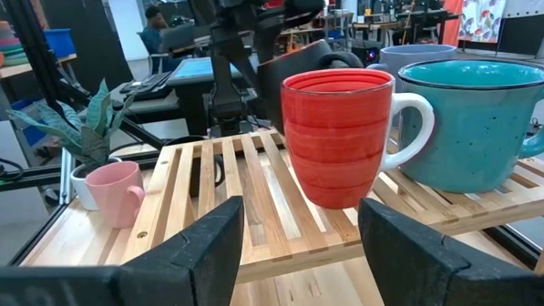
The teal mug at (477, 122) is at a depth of 23 cm.
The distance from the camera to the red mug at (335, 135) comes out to 22 cm.
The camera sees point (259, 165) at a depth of 35 cm.
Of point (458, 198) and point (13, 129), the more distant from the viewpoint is point (13, 129).
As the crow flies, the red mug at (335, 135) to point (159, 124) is 118 cm.
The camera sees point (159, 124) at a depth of 126 cm.
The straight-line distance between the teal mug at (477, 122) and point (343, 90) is 11 cm.
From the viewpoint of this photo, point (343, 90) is 27 cm away.
